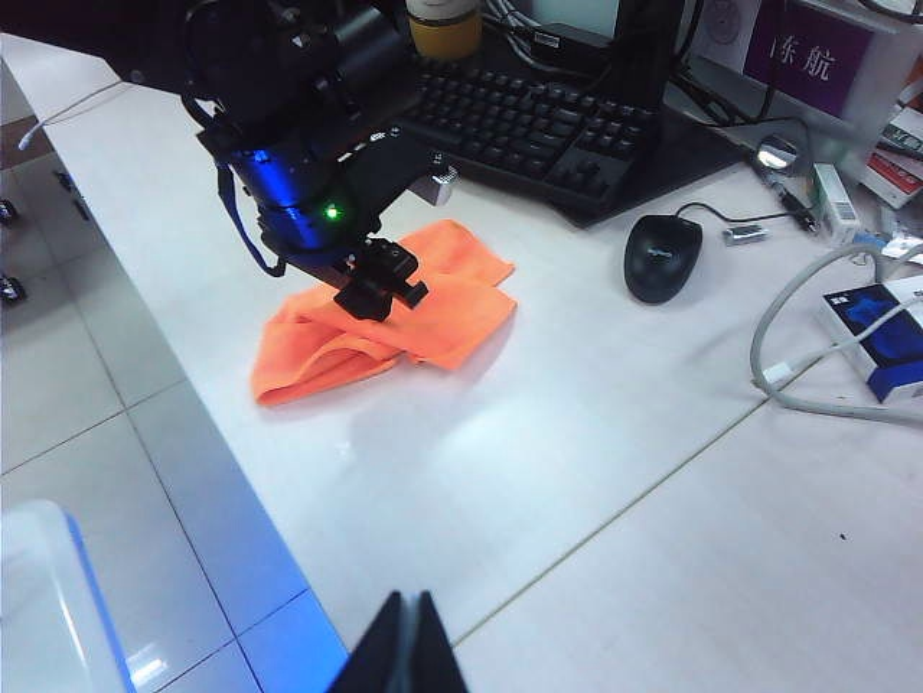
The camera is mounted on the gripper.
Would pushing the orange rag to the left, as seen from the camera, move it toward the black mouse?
no
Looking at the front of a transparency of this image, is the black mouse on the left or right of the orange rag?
right
